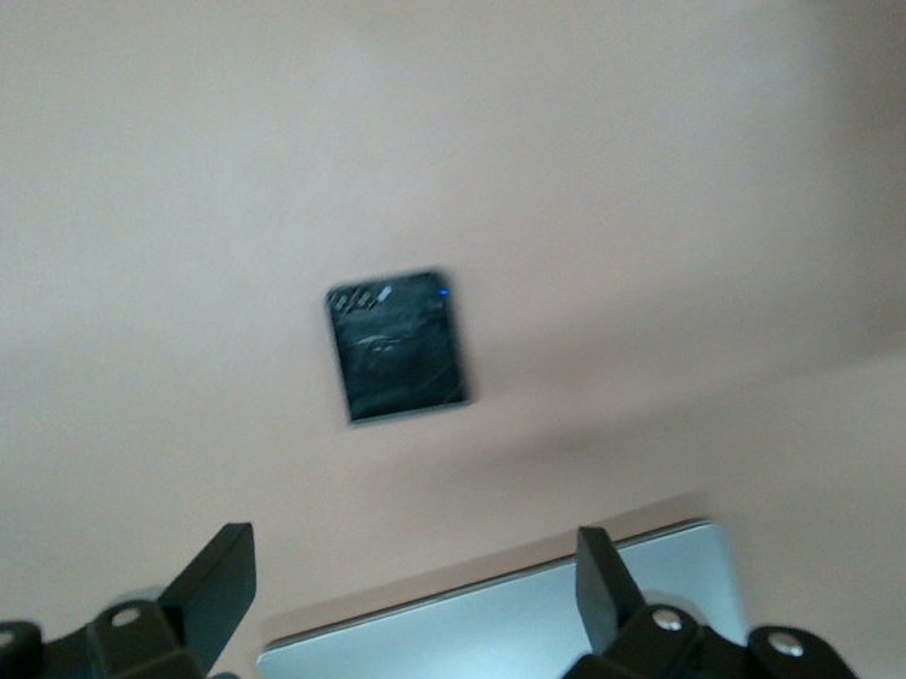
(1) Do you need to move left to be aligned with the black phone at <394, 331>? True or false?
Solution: True
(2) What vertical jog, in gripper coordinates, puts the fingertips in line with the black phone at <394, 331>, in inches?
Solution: Shift 1.8 inches up.
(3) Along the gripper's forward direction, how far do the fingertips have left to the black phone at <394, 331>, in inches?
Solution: It's 6.7 inches.
